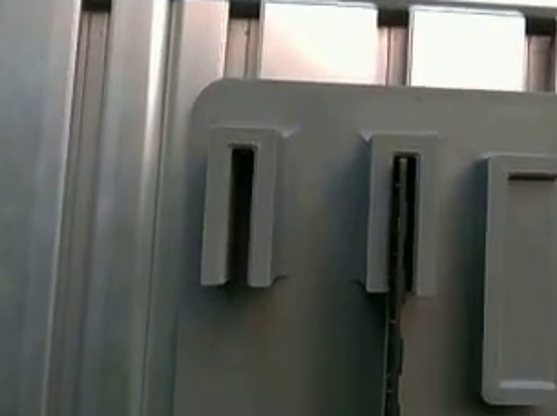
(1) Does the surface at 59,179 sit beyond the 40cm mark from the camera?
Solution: Nope.
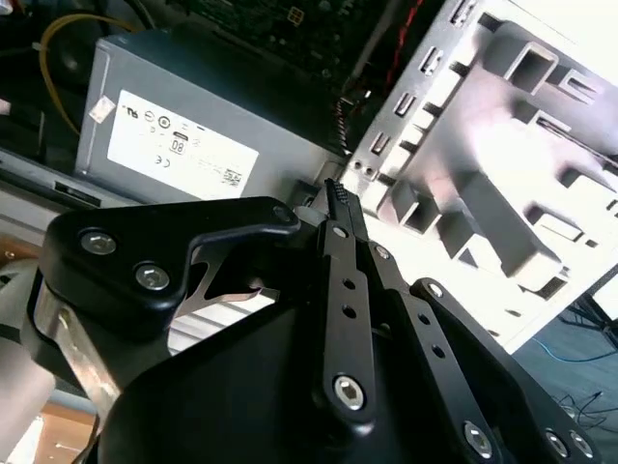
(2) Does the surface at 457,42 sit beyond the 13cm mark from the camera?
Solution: Yep.
